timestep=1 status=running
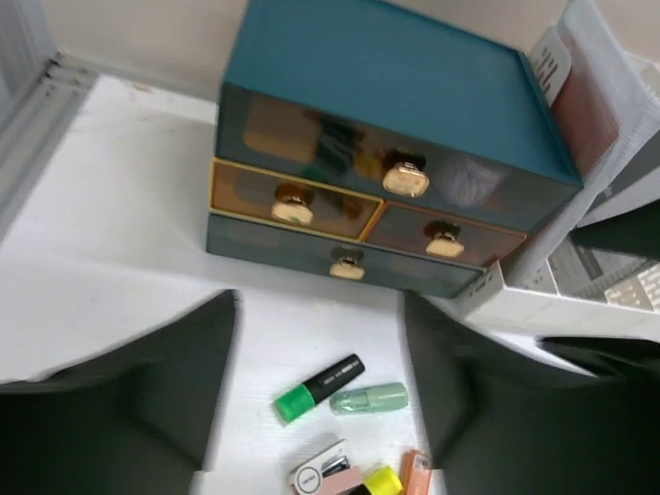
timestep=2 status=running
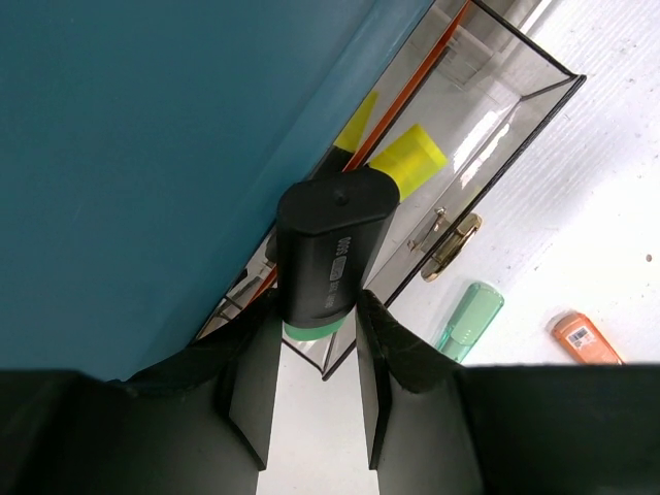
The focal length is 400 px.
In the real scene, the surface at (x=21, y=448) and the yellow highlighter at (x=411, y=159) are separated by 7.5 inches, point to point.
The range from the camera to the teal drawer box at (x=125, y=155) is 3.3 inches.
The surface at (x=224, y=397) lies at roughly 3.2 inches from the camera.
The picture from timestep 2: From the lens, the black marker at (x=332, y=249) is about 3.7 inches away.
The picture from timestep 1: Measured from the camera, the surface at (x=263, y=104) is 11.9 inches away.
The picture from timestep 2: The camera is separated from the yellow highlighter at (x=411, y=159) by 8.0 inches.
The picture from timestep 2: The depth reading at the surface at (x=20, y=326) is 3.7 inches.
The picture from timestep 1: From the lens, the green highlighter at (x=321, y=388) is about 16.2 inches away.
